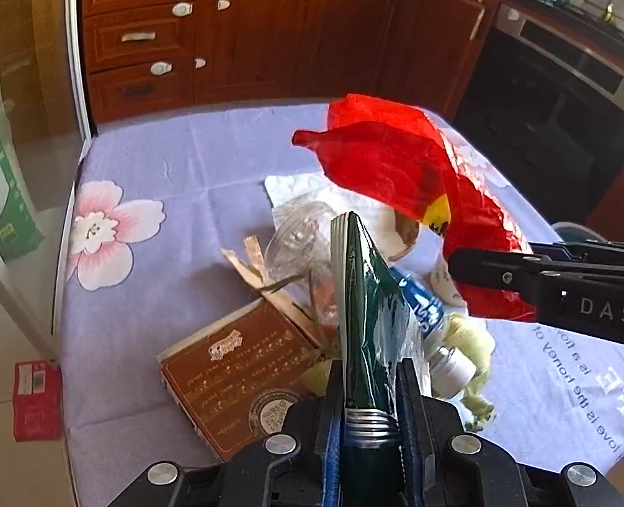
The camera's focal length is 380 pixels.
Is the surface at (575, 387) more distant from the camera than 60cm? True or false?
False.
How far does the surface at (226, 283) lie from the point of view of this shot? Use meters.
0.333m.
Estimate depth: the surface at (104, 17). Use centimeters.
98.6cm.
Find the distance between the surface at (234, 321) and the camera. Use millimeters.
282mm.
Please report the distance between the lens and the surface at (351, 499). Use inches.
3.3in.
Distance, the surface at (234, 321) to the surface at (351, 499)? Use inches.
8.3in.
